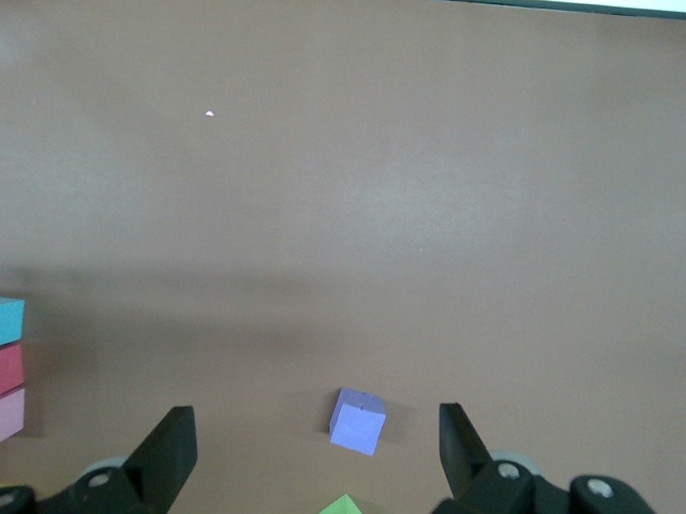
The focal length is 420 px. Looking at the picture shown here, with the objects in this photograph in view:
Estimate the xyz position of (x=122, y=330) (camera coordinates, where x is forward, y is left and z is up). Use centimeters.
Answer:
(60.5, 32.7, -10.5)

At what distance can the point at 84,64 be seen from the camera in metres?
0.580

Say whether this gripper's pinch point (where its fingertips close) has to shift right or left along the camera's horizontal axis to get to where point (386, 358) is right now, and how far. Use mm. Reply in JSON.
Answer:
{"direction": "right", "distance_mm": 71}

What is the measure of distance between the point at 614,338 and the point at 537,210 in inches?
8.83

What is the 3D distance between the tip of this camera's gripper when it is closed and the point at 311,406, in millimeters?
478

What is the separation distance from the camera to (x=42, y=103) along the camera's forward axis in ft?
1.914

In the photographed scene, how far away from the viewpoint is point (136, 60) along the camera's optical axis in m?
0.580

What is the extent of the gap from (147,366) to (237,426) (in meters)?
0.160

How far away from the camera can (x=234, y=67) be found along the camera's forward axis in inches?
22.89

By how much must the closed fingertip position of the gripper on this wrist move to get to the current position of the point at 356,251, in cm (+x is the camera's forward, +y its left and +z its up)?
(43.5, -2.6, 7.1)

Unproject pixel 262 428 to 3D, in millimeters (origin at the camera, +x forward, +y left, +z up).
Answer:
(614, 124, -253)

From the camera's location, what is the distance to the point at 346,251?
1.965 ft

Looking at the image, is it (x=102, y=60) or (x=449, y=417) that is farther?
(x=102, y=60)

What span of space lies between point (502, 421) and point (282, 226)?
43.5 cm

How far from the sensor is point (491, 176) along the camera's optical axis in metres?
0.592

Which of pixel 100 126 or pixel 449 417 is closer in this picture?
pixel 449 417

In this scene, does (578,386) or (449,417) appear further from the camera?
(578,386)

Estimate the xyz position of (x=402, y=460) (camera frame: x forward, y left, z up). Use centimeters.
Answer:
(61.9, -8.5, -30.4)

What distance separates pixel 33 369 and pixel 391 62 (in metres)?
0.688

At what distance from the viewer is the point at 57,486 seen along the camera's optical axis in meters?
0.619

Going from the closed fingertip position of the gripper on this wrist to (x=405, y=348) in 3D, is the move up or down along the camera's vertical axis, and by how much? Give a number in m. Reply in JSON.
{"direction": "down", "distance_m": 0.072}

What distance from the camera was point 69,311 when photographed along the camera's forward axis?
1.977 ft

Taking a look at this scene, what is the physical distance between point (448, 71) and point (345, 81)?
14.6 cm

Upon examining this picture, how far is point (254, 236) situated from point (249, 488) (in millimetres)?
380

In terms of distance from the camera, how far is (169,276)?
0.600m
